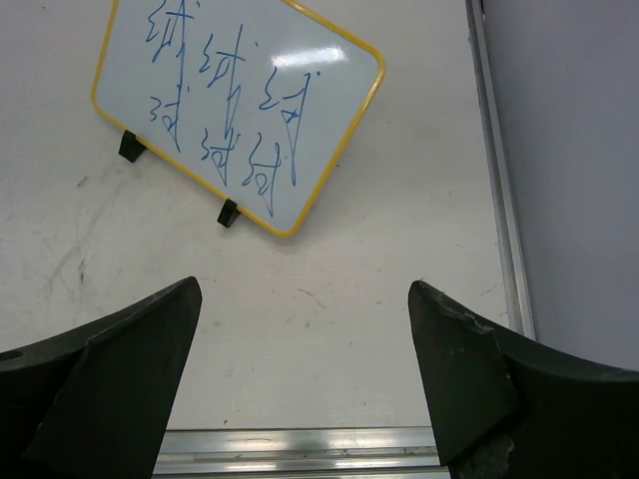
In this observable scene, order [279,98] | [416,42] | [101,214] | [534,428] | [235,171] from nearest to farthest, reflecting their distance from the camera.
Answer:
[534,428] → [279,98] → [235,171] → [101,214] → [416,42]

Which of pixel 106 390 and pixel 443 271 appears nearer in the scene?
pixel 106 390

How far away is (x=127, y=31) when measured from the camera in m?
0.42

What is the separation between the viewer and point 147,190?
1.524 ft

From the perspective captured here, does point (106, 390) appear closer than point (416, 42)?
Yes

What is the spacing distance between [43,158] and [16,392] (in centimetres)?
51.7

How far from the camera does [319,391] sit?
0.41 meters

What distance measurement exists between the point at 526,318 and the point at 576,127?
21.9 centimetres

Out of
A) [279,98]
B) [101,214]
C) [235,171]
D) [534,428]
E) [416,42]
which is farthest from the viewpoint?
[416,42]

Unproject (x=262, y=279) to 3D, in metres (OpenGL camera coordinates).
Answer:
(-0.065, -0.039, -0.442)

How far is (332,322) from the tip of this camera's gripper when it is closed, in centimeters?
29.3

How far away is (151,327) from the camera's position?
0.353 ft

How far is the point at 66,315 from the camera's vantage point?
16.62 inches

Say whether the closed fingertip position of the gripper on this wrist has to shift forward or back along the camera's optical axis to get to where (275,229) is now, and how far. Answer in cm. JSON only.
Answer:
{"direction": "forward", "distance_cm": 27.9}

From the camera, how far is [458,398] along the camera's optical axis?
0.10m

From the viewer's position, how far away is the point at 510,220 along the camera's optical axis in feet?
1.59

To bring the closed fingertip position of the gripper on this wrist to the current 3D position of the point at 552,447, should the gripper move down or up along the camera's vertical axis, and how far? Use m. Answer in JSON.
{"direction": "down", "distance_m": 0.017}

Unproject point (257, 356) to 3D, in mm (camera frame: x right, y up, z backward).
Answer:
(-68, -120, -420)

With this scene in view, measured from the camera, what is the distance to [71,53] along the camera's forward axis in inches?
20.05

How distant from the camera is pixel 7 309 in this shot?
16.57 inches

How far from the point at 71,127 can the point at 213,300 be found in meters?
0.29

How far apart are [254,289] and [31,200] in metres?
0.28

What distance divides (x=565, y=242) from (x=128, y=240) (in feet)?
1.63

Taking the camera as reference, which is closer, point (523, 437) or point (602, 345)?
point (523, 437)

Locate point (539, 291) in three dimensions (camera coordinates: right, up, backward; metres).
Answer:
(0.270, -0.057, -0.476)

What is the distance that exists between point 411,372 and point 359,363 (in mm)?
57

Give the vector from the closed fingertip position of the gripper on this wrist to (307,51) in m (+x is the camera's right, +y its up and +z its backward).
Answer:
(-0.006, 0.198, -0.214)
